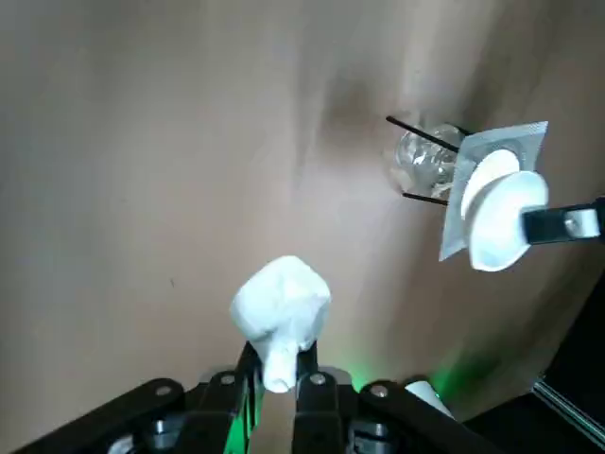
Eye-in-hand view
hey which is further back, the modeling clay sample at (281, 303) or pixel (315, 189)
Pixel (315, 189)

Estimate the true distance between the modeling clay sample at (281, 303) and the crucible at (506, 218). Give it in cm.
25.0 centimetres

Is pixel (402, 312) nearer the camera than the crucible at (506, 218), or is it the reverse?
The crucible at (506, 218)

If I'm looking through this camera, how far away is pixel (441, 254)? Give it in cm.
35.8 centimetres

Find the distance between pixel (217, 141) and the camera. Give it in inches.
13.5 inches

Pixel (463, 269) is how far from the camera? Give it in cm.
61.3 centimetres

